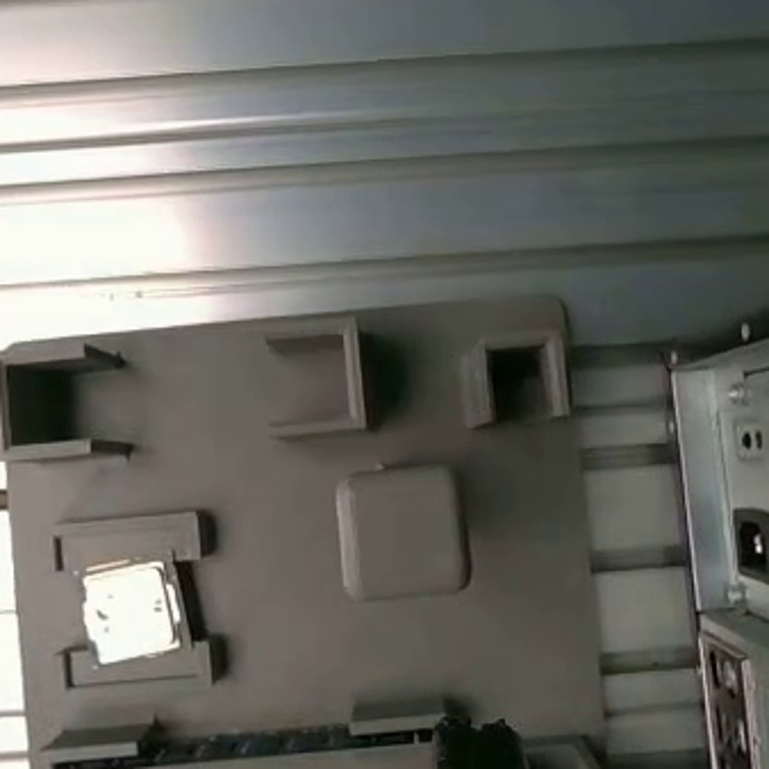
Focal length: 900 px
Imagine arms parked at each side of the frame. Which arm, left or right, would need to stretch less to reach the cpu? Left.
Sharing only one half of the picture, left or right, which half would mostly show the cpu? Left.
